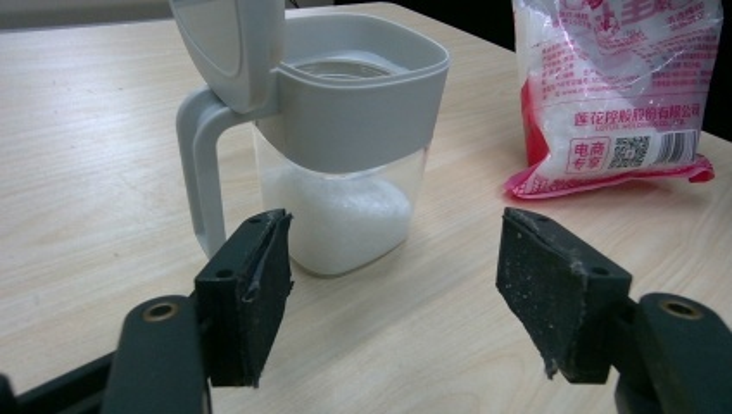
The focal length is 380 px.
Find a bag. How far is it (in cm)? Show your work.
Position in the image: (615, 90)
Opposite edges: (522, 100), (705, 100)
Size in pixels = 705 - 522 = 183 px
True size ≈ 12.2 cm
Depth = focal length × true size / size in pixels = 380 × 12.2 / 183 = 25.3 cm
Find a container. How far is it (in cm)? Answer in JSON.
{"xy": [346, 140], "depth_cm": 14.0}
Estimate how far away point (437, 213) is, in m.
0.24
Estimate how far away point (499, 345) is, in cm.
17.5
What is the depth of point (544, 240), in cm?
8.4
